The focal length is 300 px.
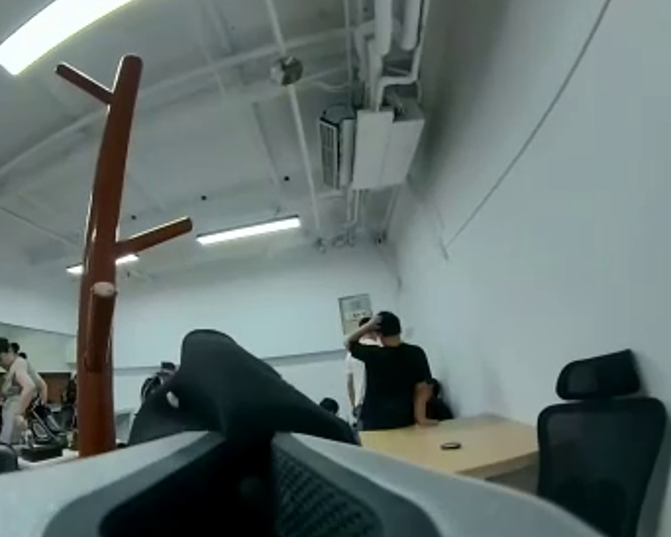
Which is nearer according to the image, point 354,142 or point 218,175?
point 354,142

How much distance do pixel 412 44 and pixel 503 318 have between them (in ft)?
5.740

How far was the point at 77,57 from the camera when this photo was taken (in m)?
1.406

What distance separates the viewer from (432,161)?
2.751 meters

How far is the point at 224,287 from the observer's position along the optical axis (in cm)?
440.3

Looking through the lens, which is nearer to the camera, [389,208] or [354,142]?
[354,142]

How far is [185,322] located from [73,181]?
265.7cm

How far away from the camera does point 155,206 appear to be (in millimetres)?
3319

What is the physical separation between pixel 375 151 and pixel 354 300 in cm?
251.1

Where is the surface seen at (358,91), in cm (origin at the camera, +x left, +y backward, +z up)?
(-23.2, -222.8, 139.6)

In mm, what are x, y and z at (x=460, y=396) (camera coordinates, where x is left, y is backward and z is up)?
(-1191, -2637, -1149)

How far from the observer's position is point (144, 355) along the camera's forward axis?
3945 millimetres

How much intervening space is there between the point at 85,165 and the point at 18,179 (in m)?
0.806

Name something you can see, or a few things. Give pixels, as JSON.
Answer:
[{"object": "black cloth", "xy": [232, 381]}]

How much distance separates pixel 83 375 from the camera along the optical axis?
0.544 ft

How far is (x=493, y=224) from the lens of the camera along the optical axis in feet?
6.541

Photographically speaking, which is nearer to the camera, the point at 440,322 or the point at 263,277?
the point at 440,322

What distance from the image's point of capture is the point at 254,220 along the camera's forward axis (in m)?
4.080
